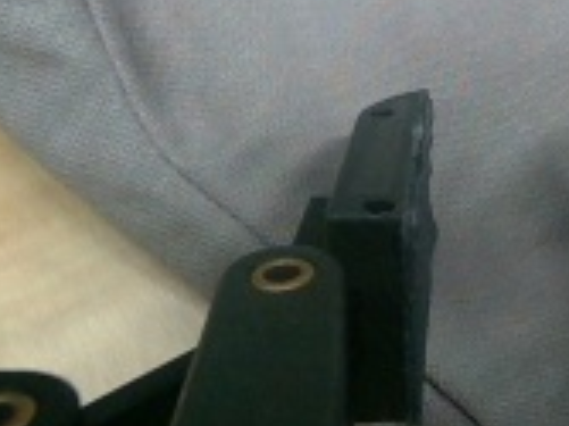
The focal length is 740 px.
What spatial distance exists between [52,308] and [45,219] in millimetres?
14

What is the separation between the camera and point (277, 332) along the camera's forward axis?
0.213 feet

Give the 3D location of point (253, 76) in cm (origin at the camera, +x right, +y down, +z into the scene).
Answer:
(-0.4, -1.9, 10.6)

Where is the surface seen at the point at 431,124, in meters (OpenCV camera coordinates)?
(0.018, -0.011, 0.092)

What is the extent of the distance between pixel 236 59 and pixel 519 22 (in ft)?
0.144

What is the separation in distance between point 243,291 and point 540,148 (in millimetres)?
49

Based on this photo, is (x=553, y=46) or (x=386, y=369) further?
(x=553, y=46)

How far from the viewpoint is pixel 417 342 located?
0.079m

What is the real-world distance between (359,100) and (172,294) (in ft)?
0.119

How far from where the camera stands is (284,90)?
0.344ft

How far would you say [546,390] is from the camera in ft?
0.274

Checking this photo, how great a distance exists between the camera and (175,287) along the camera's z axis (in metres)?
0.104

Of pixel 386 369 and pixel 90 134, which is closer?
pixel 386 369

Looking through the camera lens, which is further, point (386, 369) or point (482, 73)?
point (482, 73)

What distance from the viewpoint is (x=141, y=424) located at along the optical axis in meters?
0.071

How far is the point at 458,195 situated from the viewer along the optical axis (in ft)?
0.316

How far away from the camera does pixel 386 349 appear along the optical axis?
76mm

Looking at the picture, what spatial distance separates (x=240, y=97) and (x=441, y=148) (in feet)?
0.094

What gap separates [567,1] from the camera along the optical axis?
111 mm

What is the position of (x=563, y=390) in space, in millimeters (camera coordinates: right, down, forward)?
(32, 21, 83)
